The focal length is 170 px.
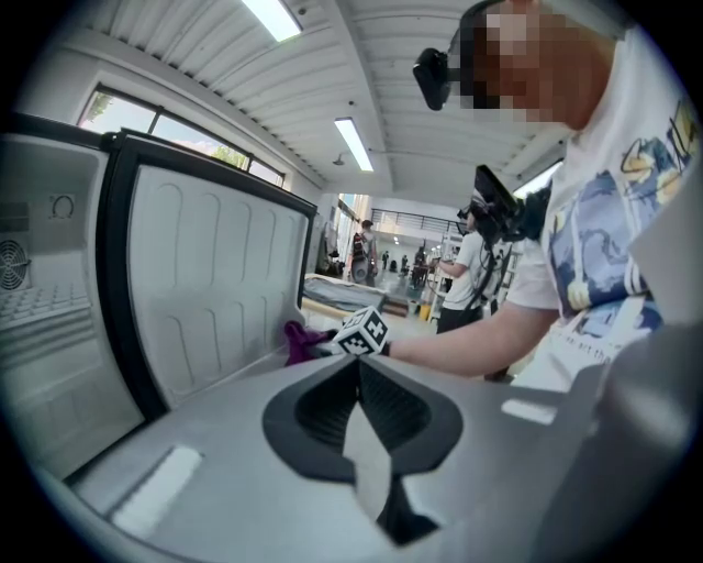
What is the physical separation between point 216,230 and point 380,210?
4.097 m

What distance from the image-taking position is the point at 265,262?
0.921 ft

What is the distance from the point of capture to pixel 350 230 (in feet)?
13.355

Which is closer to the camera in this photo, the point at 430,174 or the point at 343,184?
the point at 430,174

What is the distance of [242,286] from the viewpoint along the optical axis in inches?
9.72

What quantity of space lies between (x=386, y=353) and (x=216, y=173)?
0.406 meters

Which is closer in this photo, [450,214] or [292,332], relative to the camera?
[292,332]

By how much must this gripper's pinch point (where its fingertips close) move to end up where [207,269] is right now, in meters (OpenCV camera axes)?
(-0.213, -0.062, 0.076)

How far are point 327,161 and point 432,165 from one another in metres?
1.965

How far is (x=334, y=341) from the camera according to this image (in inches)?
11.71

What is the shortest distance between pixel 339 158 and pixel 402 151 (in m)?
0.968

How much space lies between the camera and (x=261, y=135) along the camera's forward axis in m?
1.912

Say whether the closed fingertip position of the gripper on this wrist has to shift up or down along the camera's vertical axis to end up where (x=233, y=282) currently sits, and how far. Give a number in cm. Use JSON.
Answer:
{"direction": "up", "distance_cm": 4.4}

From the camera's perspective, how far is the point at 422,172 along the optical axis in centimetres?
259.6

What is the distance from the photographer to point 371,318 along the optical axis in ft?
1.009

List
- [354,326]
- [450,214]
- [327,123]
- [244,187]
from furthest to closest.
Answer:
[450,214], [327,123], [354,326], [244,187]

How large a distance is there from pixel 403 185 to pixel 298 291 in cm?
378.3

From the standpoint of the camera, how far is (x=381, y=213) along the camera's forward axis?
3893 millimetres

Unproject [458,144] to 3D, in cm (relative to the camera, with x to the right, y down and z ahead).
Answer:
(137.4, -173.8, 162.9)

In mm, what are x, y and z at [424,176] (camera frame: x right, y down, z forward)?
(1323, -1882, 2724)

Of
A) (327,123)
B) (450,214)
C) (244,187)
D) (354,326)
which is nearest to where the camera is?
(244,187)

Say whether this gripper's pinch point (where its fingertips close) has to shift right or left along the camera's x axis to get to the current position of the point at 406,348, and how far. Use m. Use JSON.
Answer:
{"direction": "right", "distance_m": 0.098}

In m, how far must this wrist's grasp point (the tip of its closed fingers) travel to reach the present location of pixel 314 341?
0.286

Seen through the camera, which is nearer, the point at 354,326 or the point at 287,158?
the point at 354,326

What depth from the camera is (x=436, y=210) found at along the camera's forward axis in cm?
357.9

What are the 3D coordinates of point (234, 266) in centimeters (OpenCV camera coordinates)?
(-18.9, -1.5, 22.8)

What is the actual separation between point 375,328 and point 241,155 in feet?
10.987
